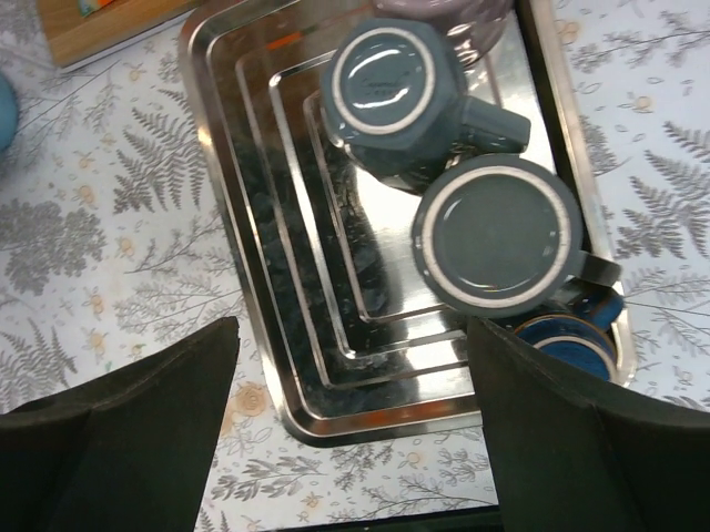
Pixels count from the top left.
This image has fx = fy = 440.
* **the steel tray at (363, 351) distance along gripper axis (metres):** 0.085
